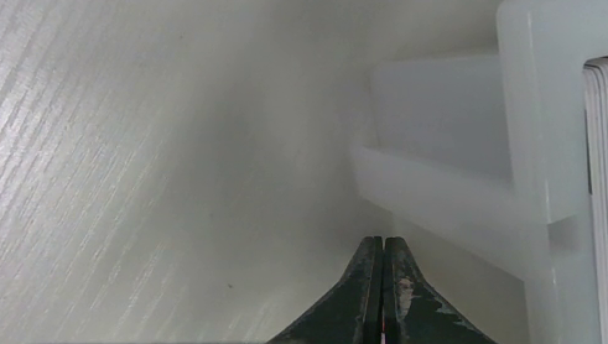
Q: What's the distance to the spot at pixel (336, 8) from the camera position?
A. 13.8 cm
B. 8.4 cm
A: A
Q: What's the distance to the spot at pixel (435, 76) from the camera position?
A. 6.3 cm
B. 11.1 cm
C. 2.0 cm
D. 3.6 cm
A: B
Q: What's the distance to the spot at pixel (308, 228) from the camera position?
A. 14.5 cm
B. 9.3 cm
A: A
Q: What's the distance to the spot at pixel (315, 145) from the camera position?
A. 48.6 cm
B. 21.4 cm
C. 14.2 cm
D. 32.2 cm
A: C
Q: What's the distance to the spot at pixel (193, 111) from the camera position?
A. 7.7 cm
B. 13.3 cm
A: B
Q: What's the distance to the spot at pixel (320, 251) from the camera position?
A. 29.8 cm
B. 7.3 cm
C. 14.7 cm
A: C
